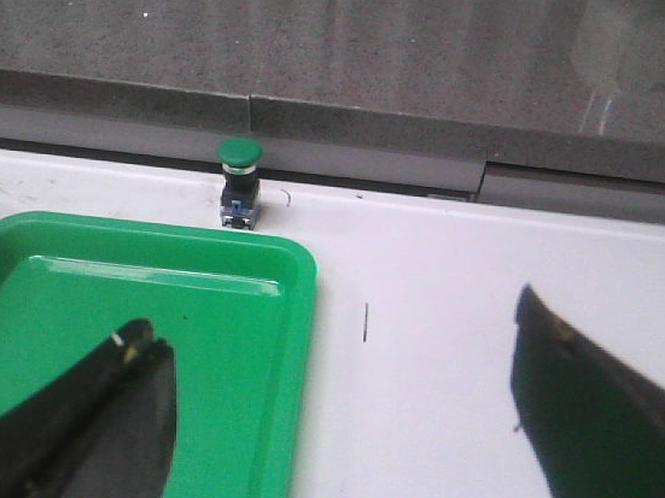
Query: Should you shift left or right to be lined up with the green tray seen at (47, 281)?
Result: left
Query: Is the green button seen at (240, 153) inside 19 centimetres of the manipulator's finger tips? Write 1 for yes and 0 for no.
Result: 0
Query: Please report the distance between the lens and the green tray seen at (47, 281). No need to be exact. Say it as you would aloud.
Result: forty-seven centimetres
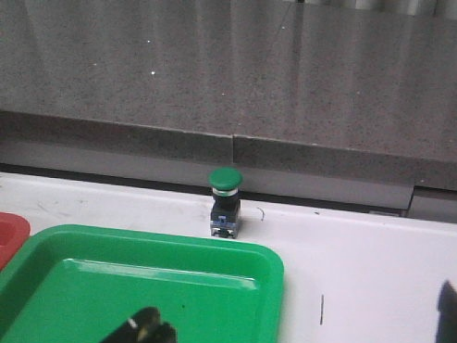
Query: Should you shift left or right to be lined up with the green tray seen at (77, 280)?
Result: left
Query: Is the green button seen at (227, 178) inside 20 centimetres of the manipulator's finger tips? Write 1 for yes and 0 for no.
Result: 0
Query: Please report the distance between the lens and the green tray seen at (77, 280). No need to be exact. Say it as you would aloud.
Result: forty-six centimetres
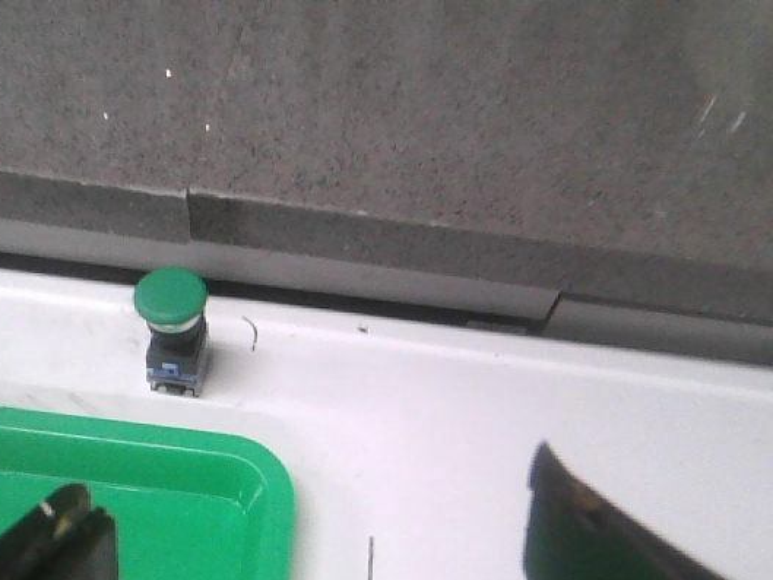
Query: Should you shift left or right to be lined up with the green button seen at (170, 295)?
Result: left
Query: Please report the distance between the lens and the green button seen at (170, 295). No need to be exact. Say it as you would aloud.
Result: thirty-seven centimetres
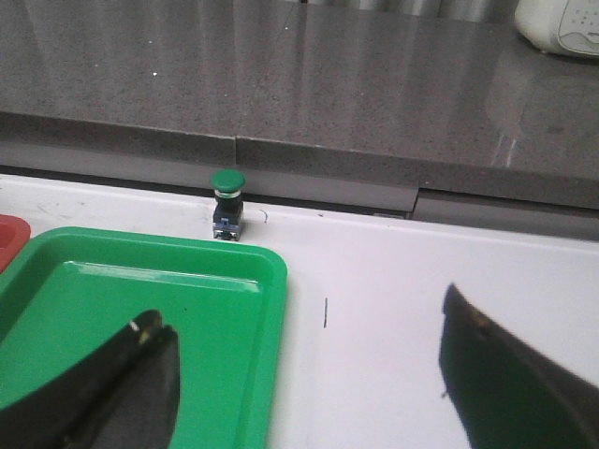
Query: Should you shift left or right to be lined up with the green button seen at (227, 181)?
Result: left
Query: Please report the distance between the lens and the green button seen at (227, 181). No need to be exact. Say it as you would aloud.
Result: fifty centimetres
